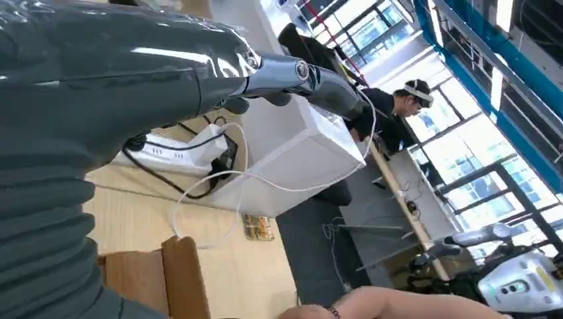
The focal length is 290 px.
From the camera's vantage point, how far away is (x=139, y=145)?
0.418 metres

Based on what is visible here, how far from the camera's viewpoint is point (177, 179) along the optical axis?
47.3 centimetres
